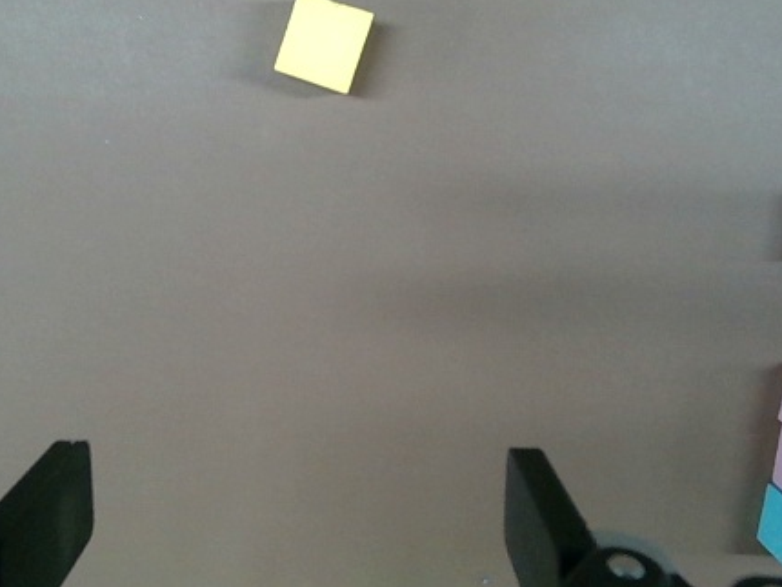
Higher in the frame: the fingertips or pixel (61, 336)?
pixel (61, 336)

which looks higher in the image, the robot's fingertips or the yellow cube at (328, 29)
the yellow cube at (328, 29)

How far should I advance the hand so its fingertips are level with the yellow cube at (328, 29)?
0.382 metres

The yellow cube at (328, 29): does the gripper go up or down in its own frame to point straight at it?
up

